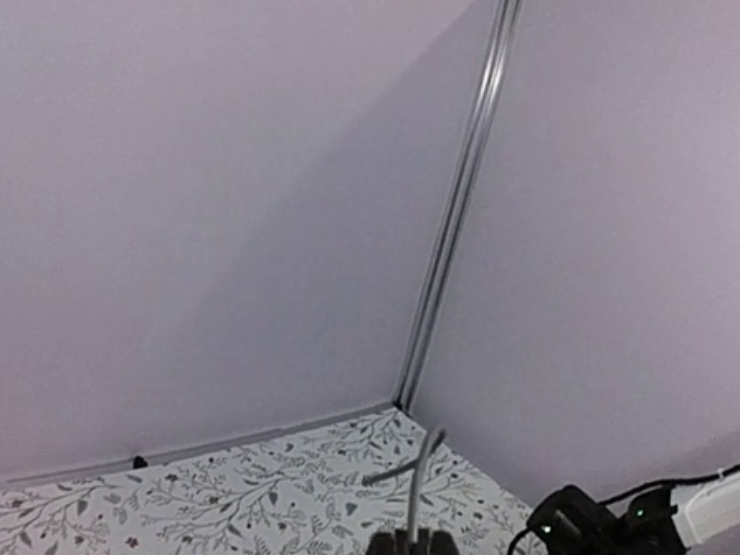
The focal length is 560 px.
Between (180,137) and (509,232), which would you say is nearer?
(180,137)

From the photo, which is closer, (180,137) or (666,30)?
(180,137)

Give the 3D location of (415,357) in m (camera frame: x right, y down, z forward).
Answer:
(0.092, 0.163, 1.138)

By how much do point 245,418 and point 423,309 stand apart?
408mm

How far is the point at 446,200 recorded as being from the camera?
40.94 inches

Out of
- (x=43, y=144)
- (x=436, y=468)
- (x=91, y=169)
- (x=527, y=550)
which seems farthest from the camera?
(x=436, y=468)

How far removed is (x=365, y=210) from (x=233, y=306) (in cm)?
26.6

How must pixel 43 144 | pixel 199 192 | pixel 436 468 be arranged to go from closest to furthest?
pixel 43 144
pixel 199 192
pixel 436 468

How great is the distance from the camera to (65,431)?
707 millimetres

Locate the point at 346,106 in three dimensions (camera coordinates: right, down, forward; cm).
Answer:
(-3.8, -25.5, 81.6)

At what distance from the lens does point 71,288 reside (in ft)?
2.134

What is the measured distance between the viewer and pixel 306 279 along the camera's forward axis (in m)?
0.897

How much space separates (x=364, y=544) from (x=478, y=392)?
1.323 ft

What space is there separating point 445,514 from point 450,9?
32.54 inches

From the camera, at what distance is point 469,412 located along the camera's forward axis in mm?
1059

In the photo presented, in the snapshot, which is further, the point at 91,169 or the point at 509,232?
the point at 509,232

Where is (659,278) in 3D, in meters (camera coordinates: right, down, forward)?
(0.436, 0.002, 0.772)

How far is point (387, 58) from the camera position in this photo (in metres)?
0.828

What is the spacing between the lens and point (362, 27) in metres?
0.776

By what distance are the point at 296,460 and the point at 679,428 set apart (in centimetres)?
61.3

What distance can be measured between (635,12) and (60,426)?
1.073 metres

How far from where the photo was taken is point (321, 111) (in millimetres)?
792

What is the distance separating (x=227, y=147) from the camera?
28.39 inches
